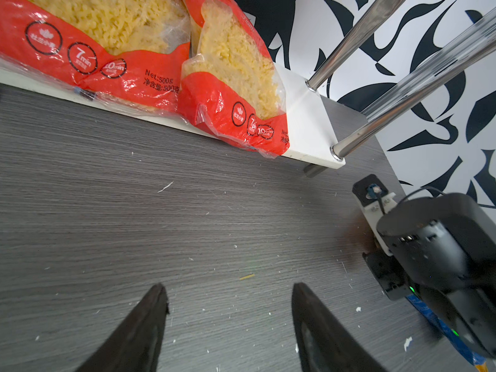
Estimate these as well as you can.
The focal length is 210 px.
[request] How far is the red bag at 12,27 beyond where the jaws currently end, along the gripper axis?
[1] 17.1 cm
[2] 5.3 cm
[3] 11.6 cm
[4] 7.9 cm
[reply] [3]
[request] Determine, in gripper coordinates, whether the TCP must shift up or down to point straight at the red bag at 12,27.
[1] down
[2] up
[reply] [2]
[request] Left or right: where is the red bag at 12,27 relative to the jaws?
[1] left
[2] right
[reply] [1]
